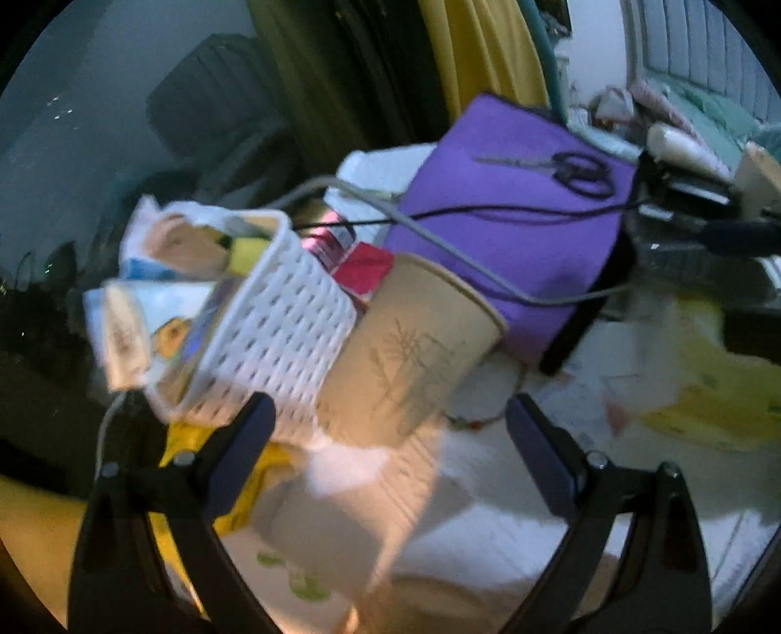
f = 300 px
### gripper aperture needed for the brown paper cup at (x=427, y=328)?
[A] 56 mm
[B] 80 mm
A

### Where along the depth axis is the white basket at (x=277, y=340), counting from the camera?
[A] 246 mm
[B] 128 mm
B

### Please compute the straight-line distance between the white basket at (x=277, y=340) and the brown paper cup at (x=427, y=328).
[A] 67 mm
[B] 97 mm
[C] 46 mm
A

